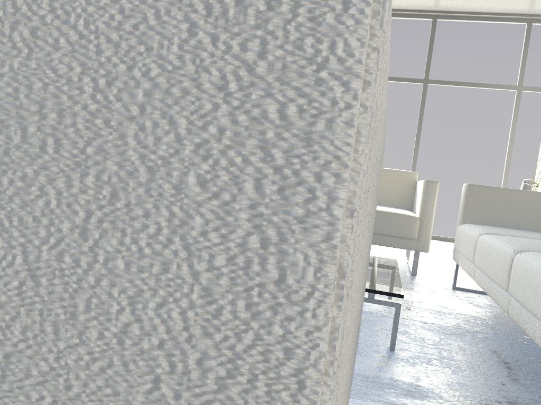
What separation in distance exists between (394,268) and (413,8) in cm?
416

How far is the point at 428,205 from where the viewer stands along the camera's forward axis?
2819 mm

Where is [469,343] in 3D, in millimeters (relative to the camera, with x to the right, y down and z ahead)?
(704, 499, 1654)

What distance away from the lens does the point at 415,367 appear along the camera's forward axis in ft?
4.49

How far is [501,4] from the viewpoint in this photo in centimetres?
474

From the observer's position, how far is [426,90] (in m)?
5.21

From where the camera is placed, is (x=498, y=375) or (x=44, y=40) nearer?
(x=44, y=40)

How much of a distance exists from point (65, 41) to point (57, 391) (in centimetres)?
13

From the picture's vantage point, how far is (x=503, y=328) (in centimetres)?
191

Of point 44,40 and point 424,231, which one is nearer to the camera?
point 44,40

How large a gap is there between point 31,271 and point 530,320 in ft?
4.51

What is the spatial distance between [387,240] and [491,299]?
2.21 ft

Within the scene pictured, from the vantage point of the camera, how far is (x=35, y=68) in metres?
0.18

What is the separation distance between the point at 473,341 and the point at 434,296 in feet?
2.21

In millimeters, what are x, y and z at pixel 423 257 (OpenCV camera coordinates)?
(1213, 438, 3717)

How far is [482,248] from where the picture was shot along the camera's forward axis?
6.17ft

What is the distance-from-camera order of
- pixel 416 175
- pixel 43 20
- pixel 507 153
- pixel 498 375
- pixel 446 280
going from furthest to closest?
pixel 507 153, pixel 416 175, pixel 446 280, pixel 498 375, pixel 43 20

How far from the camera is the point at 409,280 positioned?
269cm

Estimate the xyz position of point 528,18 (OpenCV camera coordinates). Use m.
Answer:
(2.73, -1.94, 4.95)

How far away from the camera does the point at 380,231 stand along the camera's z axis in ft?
9.43

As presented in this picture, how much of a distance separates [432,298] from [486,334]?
19.6 inches

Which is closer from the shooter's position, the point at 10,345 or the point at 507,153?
the point at 10,345

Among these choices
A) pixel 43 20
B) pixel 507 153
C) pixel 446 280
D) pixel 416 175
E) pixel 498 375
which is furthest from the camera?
pixel 507 153
